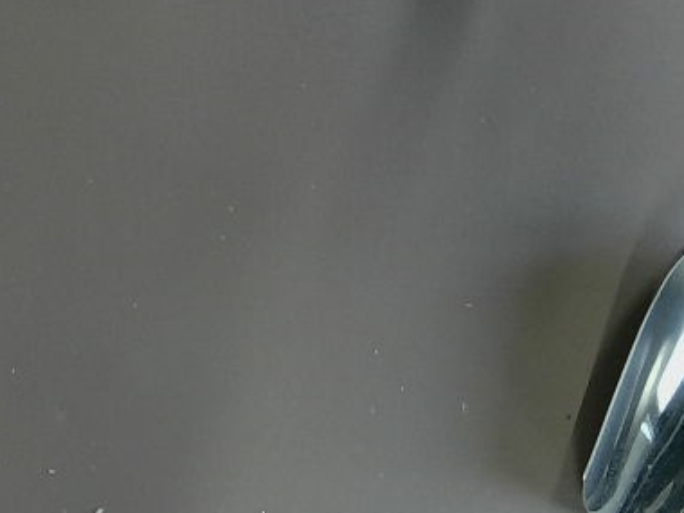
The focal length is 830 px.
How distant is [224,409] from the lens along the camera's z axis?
338 millimetres

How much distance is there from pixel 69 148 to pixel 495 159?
0.17 m

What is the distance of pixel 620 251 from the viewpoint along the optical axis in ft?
1.16

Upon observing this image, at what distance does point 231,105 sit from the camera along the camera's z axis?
34.8 cm

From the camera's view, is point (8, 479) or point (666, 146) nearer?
point (8, 479)

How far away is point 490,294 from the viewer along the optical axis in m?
0.35

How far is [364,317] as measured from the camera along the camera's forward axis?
34.5 cm

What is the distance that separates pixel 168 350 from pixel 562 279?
6.58 inches

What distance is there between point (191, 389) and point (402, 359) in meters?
0.09

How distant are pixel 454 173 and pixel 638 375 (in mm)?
112

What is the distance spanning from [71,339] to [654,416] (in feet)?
0.78

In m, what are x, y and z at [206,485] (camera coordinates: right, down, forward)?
(-0.055, 0.093, 0.336)

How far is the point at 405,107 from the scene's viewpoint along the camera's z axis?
352 millimetres

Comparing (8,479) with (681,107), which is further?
(681,107)

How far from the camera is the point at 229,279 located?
342 millimetres

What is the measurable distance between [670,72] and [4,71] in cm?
27.6

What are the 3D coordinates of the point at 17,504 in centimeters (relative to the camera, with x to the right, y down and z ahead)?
(-12.9, 9.9, 33.0)

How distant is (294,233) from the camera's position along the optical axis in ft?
1.13

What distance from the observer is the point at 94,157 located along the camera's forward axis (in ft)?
1.12

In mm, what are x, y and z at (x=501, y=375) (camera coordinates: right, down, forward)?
(67, 50, 347)
